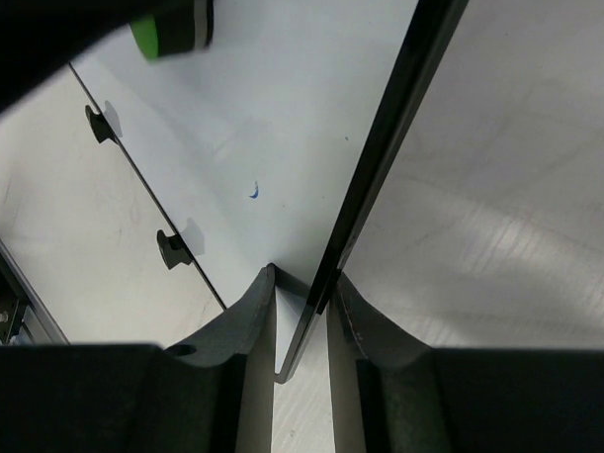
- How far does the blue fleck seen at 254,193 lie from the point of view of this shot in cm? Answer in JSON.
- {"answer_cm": 16.3}
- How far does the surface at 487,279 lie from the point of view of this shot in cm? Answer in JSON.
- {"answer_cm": 17.5}
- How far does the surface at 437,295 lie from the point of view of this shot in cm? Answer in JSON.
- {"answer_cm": 18.6}
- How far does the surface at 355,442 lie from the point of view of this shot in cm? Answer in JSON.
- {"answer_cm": 7.4}
